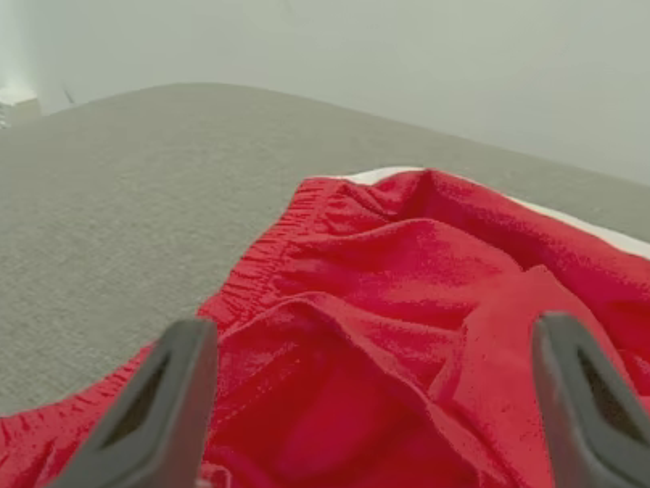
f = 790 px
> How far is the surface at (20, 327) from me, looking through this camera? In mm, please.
331 mm
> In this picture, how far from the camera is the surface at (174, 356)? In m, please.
0.103 m
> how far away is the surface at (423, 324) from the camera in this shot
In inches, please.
9.6 in
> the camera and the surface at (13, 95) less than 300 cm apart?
Yes
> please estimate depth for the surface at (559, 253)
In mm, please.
261 mm
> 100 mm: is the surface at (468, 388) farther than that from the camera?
Yes
